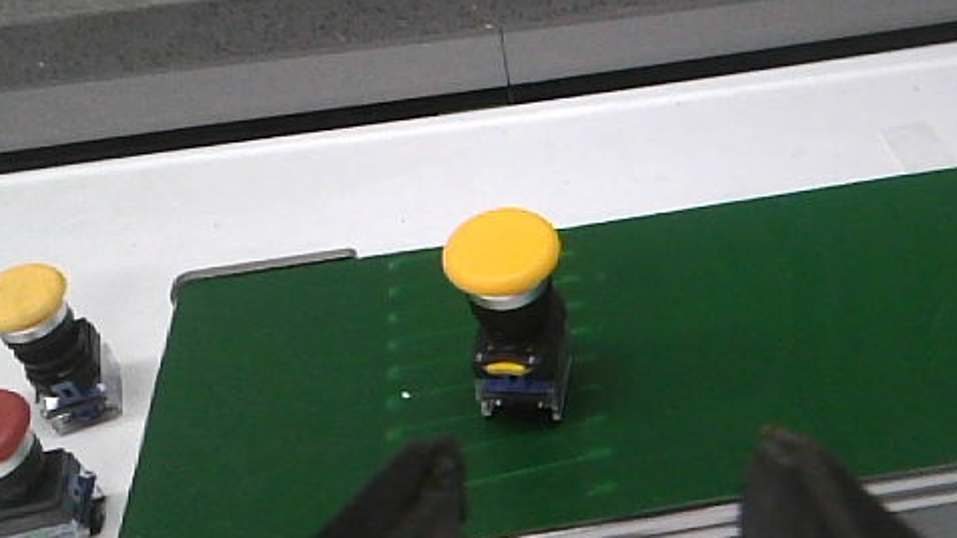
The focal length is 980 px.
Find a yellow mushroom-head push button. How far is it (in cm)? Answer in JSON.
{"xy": [502, 257], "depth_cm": 32.2}
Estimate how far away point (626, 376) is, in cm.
36.8
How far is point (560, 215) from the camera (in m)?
0.54
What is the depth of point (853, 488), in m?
0.10
